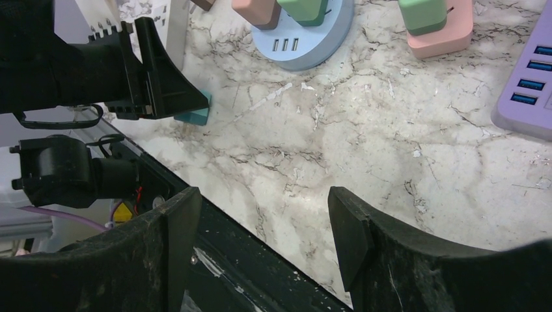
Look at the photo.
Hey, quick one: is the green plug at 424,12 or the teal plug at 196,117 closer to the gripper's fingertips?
the green plug
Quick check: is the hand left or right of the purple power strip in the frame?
left
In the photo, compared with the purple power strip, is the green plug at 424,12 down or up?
up
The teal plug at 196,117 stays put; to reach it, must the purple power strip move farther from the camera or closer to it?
farther
